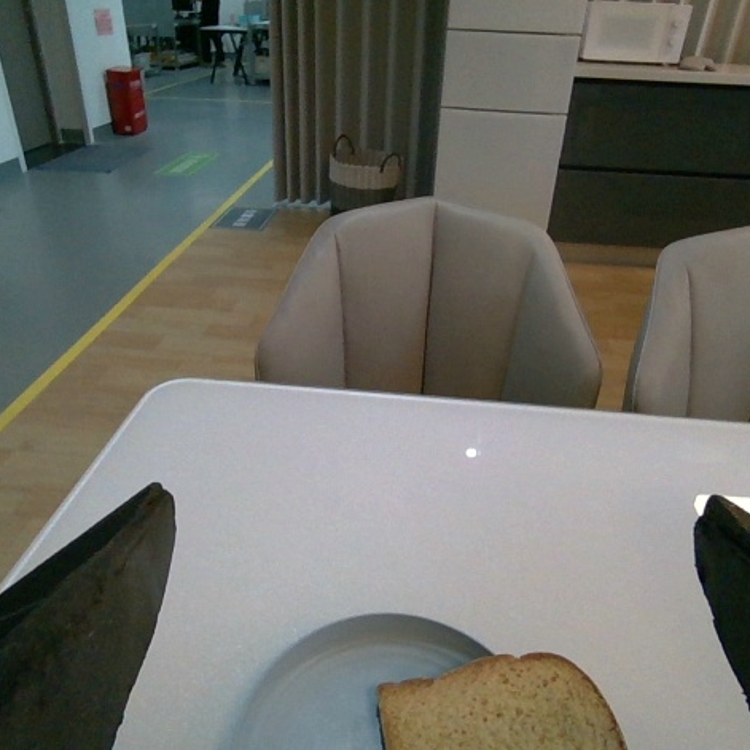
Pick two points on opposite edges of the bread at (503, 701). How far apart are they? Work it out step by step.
True size ≈ 14.4 cm
Opposite edges: (379, 701), (605, 701)
Size in the image = 605 − 379 = 226 px
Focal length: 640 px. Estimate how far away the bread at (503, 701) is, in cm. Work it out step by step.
Distance = focal length × true size ÷ size in the image = 640 × 14.4 ÷ 226 = 40.8 cm
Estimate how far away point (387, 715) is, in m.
0.412
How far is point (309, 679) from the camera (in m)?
0.453
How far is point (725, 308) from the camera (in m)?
0.852
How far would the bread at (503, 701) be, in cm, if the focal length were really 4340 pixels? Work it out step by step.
Distance = focal length × true size ÷ size in the image = 4340 × 14.4 ÷ 226 = 276.5 cm
